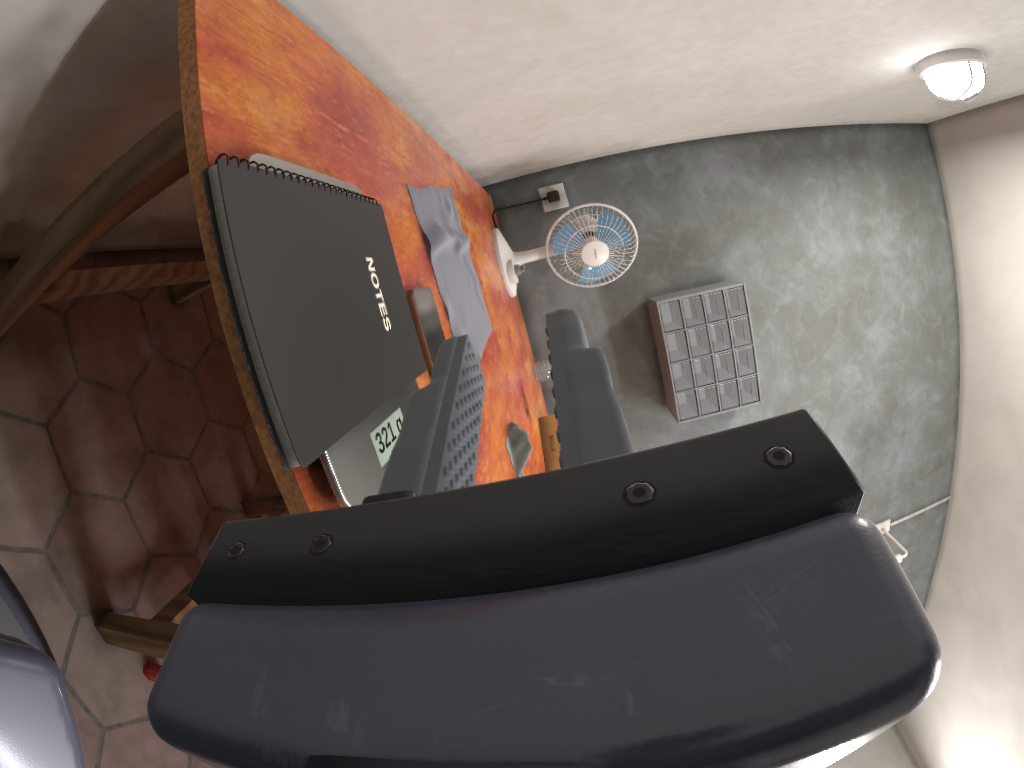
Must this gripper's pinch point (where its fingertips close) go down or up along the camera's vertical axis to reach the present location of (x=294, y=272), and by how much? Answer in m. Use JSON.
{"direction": "up", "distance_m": 0.046}

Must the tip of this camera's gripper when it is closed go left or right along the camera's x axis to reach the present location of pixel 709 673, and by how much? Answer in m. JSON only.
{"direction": "right", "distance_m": 0.019}

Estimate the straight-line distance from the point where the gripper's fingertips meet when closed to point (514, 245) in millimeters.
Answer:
1414

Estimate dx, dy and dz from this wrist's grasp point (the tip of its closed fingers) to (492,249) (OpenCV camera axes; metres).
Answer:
(-0.053, -0.345, 1.041)

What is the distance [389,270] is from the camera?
354 millimetres

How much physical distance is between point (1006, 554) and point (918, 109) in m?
1.846

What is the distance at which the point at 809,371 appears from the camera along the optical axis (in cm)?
148.4

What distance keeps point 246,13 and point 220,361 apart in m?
1.016

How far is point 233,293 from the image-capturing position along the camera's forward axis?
0.590 feet

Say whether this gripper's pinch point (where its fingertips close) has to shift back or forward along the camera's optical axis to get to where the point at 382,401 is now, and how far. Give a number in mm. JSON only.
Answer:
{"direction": "forward", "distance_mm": 138}

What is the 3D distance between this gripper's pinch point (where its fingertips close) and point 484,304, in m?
0.743

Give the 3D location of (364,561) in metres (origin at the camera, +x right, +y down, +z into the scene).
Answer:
(-0.022, 0.026, 0.063)

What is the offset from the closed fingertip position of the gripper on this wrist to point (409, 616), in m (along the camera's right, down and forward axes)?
(-0.014, 0.041, -0.103)

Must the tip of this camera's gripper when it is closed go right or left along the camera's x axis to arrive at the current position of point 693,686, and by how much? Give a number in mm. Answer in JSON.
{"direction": "right", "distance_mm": 17}

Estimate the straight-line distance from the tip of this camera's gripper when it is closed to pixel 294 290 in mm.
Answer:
131

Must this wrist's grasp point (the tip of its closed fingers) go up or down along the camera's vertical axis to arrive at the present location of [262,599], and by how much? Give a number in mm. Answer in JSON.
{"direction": "down", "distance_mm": 46}

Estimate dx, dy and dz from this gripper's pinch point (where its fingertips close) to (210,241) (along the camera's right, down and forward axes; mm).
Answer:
(-160, -64, 46)

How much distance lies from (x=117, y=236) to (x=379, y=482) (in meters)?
0.877

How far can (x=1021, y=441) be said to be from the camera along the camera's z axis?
101.7 cm

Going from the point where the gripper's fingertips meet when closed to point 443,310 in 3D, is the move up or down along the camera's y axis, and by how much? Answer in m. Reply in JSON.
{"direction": "up", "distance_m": 0.085}
